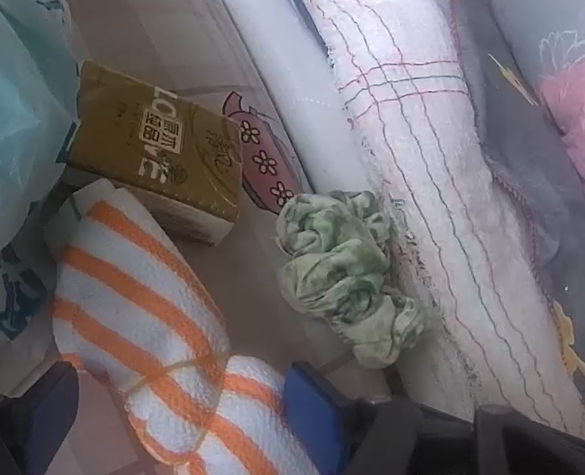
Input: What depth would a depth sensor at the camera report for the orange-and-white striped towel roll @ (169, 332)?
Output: About 16.2 centimeters.
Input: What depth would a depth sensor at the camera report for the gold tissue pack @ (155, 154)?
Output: About 19.8 centimeters.
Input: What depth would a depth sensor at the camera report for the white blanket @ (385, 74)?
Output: About 30.7 centimeters.
